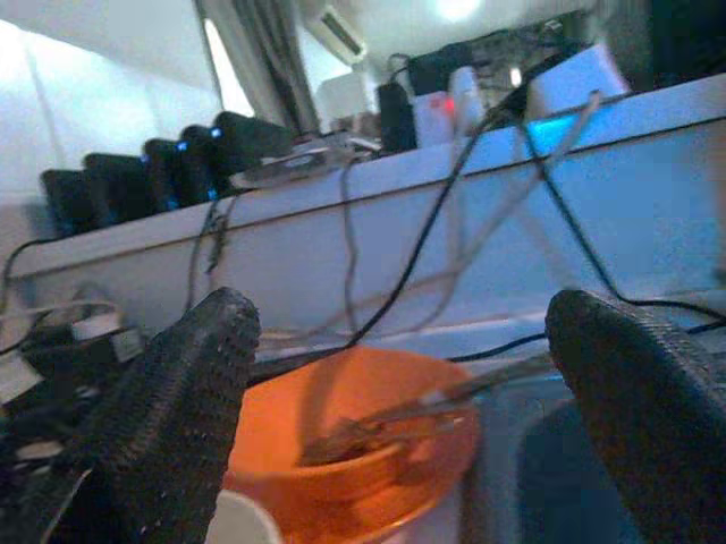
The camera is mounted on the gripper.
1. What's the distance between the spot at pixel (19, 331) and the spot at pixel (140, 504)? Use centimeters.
72.4 cm
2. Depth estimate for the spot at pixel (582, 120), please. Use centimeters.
40.0 cm
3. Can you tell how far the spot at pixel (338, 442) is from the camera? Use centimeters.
35.3 cm
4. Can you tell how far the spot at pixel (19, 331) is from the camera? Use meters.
0.626 m
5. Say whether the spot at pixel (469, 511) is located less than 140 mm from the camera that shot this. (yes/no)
No
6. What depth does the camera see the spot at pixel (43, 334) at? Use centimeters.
55.9 cm
